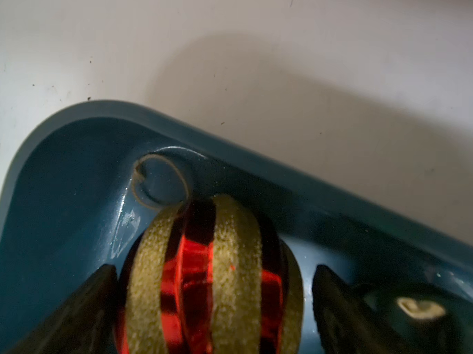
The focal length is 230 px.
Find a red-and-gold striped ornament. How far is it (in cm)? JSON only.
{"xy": [212, 281], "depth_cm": 7.3}
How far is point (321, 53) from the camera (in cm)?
12.0
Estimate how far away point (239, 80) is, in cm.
13.1
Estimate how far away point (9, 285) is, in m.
0.106
